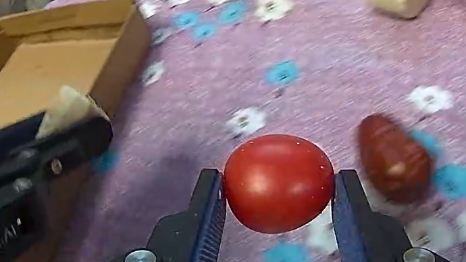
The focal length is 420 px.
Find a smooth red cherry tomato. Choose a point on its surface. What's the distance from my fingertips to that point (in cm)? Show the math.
Where the fingertips would meet: at (279, 188), depth ≈ 12.9 cm
Smooth red cherry tomato: at (277, 180), depth ≈ 10.8 cm
Forward = object depth - fingertip depth = 10.8 - 12.9 = -2.1 cm
Right of the fingertips ≈ -0.1 cm
Down from the fingertips ≈ -0.8 cm
Total distance = √(forward² + right² + down²) = √((-2.1)² + (-0.1)² + (-0.8)²) = 2.2 cm
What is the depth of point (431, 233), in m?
0.161
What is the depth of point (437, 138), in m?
0.190
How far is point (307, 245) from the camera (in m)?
0.177
